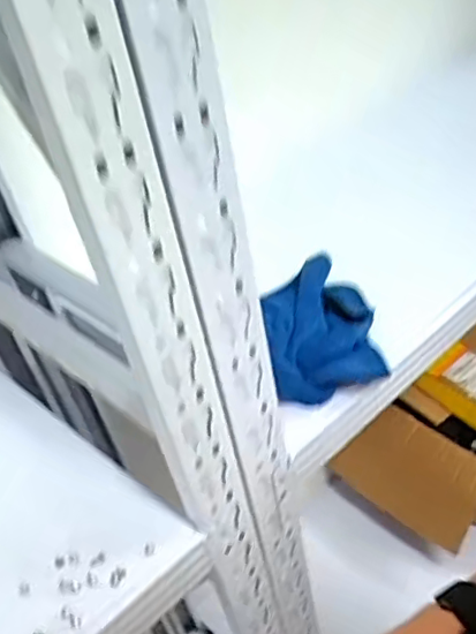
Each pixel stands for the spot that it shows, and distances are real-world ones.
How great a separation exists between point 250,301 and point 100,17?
209mm

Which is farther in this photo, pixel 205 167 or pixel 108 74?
pixel 205 167

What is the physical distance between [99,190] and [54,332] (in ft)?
0.963

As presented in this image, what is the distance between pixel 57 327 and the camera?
0.653m

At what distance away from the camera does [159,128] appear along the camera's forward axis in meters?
0.397

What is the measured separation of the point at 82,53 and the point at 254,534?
1.385 feet

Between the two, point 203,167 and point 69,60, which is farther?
point 203,167

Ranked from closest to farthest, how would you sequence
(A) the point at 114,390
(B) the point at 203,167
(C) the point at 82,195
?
(C) the point at 82,195 → (B) the point at 203,167 → (A) the point at 114,390

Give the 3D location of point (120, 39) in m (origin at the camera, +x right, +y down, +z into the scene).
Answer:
(-0.055, -0.133, 0.363)

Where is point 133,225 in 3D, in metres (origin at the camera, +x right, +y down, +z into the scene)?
(-0.057, -0.050, 0.405)

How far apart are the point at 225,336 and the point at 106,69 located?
19.5 centimetres

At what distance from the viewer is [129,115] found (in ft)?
1.251

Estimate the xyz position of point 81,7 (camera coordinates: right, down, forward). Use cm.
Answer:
(-7.0, -13.9, 34.5)

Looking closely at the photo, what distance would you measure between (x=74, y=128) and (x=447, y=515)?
110.4cm

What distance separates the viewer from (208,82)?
1.332 ft

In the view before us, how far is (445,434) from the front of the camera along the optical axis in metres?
1.319

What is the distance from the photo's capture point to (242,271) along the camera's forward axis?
482mm

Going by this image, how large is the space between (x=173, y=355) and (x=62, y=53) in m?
0.191

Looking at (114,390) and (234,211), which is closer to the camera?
(234,211)

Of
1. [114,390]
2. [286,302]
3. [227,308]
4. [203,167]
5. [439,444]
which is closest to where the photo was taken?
[203,167]

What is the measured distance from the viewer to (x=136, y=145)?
0.390 meters

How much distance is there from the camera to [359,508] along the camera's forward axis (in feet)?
4.998

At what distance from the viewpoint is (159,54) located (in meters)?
0.377
